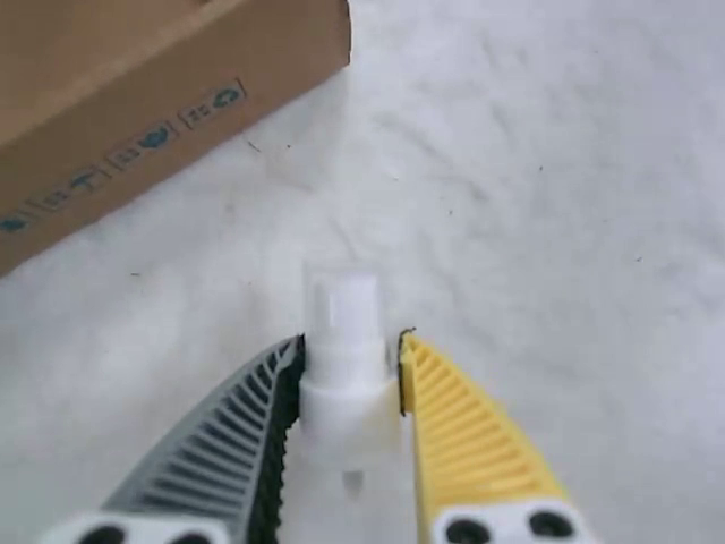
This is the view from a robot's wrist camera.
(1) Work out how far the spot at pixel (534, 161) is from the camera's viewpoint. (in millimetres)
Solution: ~173 millimeters.
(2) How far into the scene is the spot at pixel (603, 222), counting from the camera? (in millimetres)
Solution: ~170 millimeters.
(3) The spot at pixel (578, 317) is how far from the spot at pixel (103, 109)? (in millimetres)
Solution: ~152 millimeters.
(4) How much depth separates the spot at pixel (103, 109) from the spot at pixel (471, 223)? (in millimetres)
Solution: ~40 millimeters.
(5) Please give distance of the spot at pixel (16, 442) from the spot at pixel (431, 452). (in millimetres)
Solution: ~145 millimeters.
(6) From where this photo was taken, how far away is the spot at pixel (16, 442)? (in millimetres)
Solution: ~165 millimeters.
